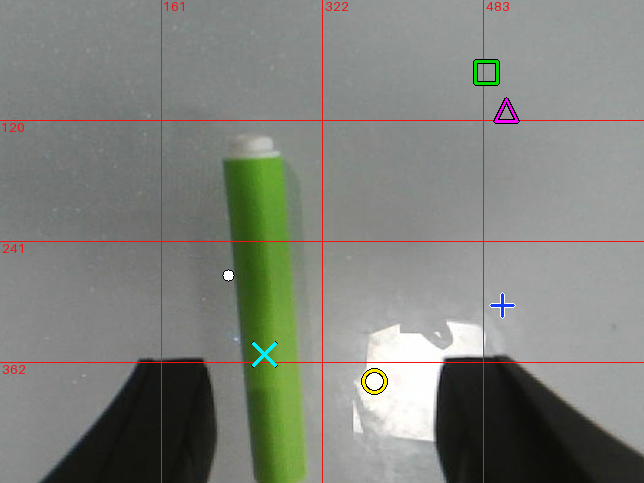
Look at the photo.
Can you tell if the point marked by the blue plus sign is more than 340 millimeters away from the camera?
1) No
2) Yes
1
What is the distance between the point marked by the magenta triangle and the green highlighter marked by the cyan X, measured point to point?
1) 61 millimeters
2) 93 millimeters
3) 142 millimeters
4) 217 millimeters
2
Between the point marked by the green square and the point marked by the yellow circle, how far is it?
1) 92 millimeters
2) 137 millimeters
1
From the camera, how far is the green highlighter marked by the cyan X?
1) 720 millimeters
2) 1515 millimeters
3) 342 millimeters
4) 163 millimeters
4
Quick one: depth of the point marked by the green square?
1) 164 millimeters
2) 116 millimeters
1
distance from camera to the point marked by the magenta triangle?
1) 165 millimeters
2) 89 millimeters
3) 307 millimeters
1
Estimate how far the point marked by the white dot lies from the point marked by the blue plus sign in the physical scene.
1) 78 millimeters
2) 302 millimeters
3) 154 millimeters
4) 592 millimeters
1
